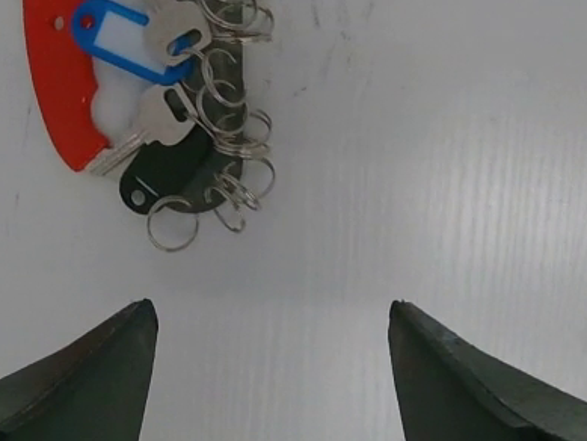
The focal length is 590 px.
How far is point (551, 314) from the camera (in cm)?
23.9
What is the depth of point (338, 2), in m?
0.22
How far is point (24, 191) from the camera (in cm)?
25.8
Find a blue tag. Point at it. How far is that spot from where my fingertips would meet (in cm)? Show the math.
Where the fingertips would meet: pixel (269, 313), depth: about 14.9 cm
Blue tag: pixel (107, 27), depth: about 23.2 cm
Forward = object depth - fingertip depth = 23.2 - 14.9 = 8.3 cm
Right of the fingertips: about -6.5 cm
Down from the fingertips: about -10.2 cm
Straight-line distance = sqrt(forward^2 + right^2 + down^2) = sqrt(8.3^2 + (-6.5)^2 + (-10.2)^2) = 14.7 cm
